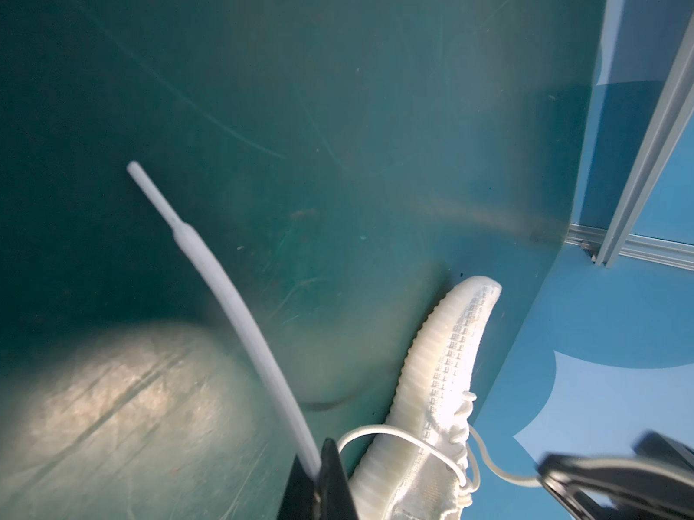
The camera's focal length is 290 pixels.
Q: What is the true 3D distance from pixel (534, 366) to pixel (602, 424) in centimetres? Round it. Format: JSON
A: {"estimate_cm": 15}
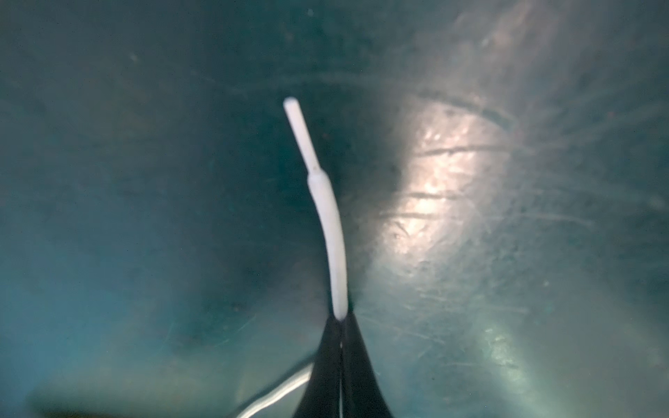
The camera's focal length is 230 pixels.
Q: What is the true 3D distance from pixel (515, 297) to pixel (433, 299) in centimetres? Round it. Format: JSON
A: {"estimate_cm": 3}
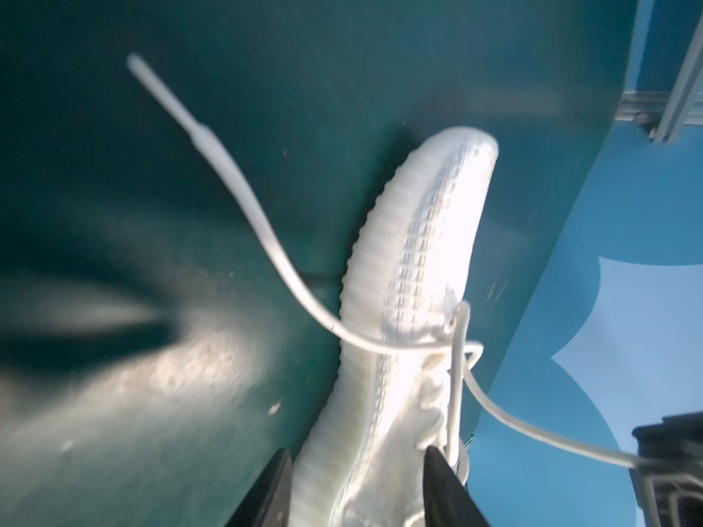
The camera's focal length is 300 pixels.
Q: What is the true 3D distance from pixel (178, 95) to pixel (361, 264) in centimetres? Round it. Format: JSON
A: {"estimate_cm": 9}
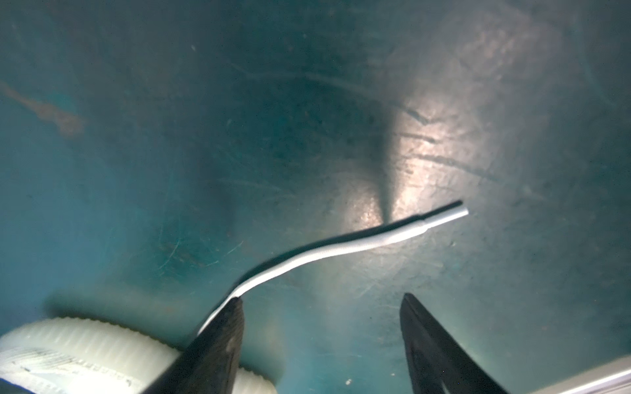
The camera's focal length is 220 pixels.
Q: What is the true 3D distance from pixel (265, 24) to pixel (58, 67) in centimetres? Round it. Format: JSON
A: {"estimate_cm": 8}
